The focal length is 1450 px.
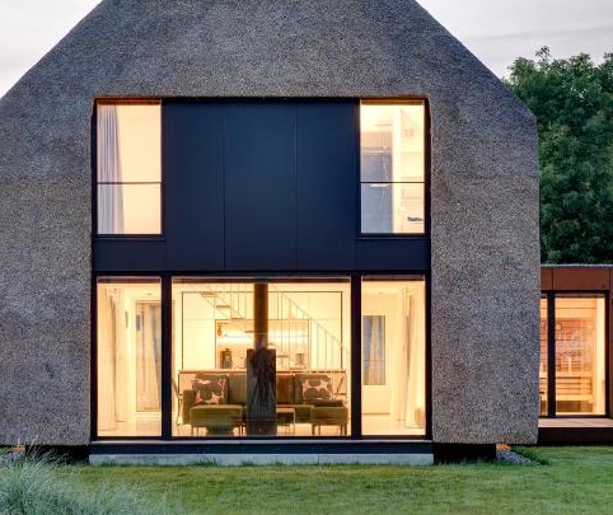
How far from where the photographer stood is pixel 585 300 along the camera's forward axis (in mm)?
24630

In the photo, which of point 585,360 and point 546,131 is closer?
point 585,360

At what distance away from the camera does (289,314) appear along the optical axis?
19790 mm

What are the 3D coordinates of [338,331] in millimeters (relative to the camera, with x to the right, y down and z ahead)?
(443, 1011, 19846)

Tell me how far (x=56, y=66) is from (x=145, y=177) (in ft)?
6.30

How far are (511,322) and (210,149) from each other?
15.5 ft

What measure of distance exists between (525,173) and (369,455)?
437 centimetres

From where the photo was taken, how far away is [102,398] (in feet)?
64.6

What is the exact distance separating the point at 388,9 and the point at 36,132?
510cm

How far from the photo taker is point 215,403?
1980cm

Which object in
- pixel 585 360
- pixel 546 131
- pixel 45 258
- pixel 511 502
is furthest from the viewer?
pixel 546 131

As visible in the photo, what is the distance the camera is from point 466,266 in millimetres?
19694

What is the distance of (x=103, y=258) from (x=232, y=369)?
2.32 m

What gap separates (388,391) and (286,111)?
4.08 m

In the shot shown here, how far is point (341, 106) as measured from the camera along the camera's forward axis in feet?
65.2

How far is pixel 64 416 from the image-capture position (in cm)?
1942

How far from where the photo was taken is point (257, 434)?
781 inches

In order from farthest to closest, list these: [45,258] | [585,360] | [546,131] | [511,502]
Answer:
[546,131]
[585,360]
[45,258]
[511,502]

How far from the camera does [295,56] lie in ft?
64.6

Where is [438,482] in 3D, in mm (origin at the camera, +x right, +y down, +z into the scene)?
(1582, 2708, 17472)

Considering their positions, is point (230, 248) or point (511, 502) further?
point (230, 248)

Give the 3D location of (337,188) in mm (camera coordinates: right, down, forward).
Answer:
(425, -940, 19785)

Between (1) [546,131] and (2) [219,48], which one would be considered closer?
(2) [219,48]
